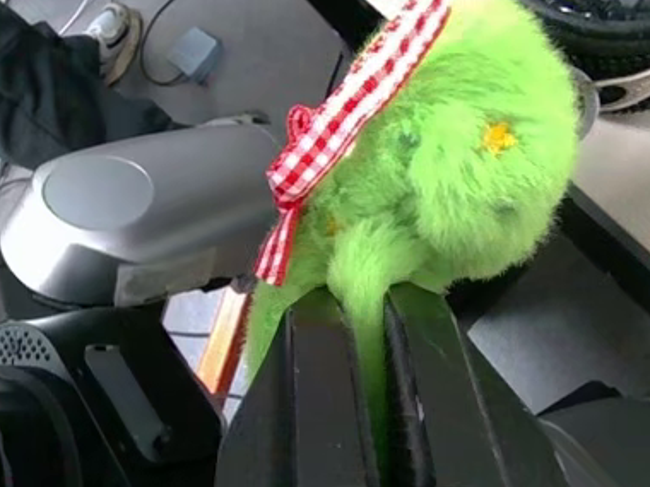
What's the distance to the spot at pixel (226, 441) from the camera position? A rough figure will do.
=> 0.07 m
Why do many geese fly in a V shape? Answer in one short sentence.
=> Flying in a V helps geese save energy by using the lift from the bird in front.
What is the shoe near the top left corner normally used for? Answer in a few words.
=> Protecting feet while walking
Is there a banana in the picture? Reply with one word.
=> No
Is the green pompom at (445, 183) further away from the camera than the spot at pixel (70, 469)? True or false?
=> false
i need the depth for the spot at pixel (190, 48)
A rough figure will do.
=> 1.14 m
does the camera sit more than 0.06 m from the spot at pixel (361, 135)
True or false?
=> true
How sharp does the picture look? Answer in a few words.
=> Somewhat soft and grainy
